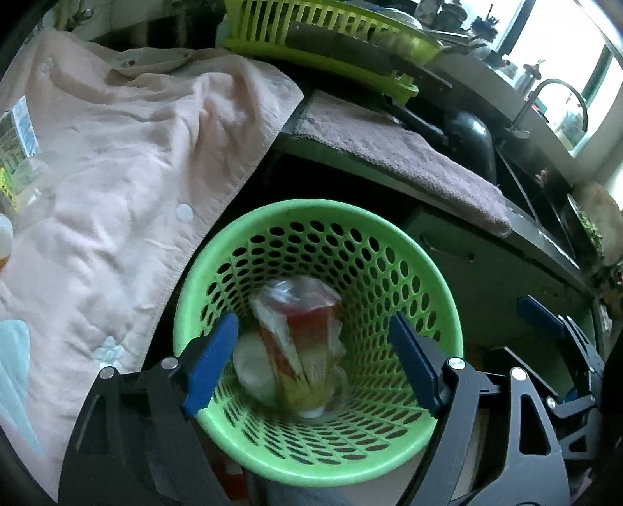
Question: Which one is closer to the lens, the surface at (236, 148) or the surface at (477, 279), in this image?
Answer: The surface at (236, 148)

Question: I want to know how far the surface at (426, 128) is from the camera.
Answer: 35.3cm

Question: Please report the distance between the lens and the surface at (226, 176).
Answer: 25.4cm

